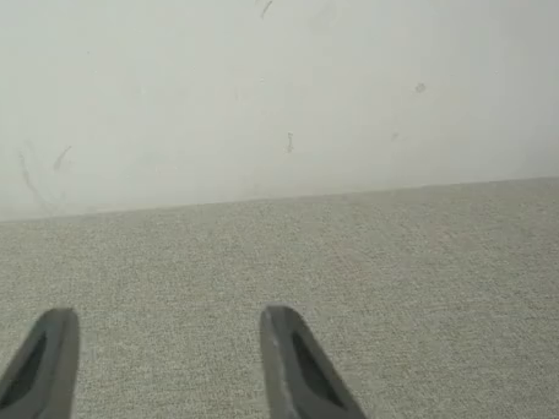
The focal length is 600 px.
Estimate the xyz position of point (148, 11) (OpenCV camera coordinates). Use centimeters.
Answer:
(-11.3, -17.1, 52.7)

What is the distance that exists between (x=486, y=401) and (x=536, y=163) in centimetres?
45.6

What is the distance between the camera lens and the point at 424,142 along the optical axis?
651 mm

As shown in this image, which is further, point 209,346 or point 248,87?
point 248,87

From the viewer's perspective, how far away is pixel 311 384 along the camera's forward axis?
9.5cm

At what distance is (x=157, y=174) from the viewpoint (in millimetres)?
607

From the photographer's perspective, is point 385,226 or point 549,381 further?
point 385,226

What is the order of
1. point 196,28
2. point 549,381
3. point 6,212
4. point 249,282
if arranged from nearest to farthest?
point 549,381, point 249,282, point 196,28, point 6,212

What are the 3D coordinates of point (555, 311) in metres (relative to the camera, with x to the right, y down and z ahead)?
(0.150, 0.057, 0.356)

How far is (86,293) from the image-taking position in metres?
0.36

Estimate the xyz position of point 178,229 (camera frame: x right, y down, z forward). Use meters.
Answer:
(-0.073, 0.015, 0.435)

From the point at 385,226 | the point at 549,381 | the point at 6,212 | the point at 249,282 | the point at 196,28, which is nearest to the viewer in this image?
the point at 549,381

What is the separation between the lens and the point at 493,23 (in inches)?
23.56

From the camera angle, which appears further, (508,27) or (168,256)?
(508,27)

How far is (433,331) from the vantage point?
1.096 feet

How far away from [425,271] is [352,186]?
279 mm

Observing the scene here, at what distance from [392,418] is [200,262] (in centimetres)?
16.2

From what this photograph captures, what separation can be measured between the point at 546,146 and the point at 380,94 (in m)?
0.20

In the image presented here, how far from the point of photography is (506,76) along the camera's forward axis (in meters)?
0.63

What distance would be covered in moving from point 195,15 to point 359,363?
0.35 m

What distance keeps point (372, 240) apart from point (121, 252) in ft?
0.55

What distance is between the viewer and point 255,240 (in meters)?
0.42

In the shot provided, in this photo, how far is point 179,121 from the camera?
0.58 metres
